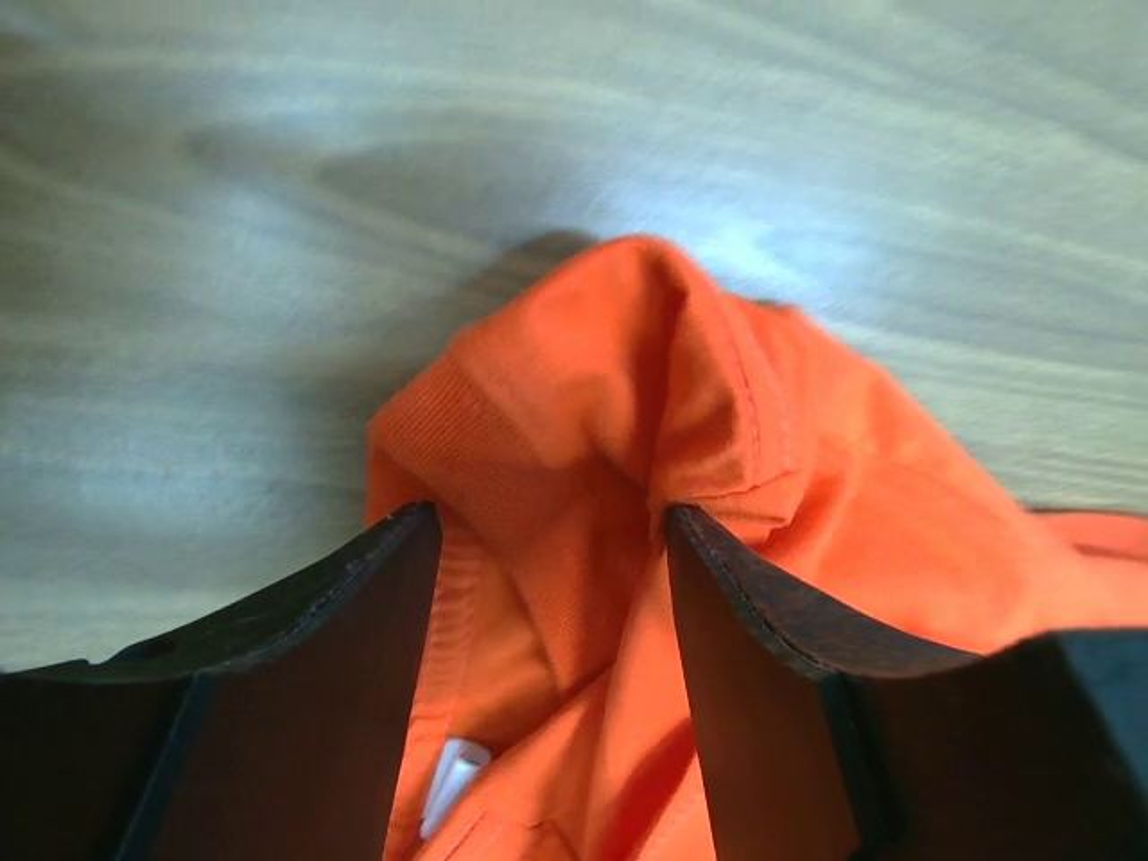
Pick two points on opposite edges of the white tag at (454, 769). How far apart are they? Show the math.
Physical size ~ 2.2 cm
Edge pixels: (421, 813), (474, 743)
Size in pixels = sqrt((474 - 421)**2 + (813 - 743)**2) = 88 px
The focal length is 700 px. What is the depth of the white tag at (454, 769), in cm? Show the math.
Distance = focal length * physical size / size in pixels = 700 * 2.2 / 88 = 17.5 cm
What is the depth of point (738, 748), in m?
0.087
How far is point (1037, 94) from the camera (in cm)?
16.9
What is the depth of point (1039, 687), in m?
0.036
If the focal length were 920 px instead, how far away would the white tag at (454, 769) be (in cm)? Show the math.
Distance = focal length * physical size / size in pixels = 920 * 2.2 / 88 = 23.0 cm
